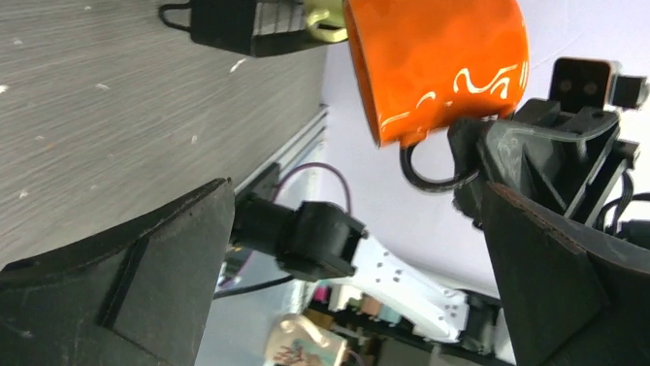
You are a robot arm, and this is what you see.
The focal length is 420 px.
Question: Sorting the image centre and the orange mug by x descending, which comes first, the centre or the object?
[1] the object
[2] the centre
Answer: 1

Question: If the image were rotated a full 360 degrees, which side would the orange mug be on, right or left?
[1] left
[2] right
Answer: 2

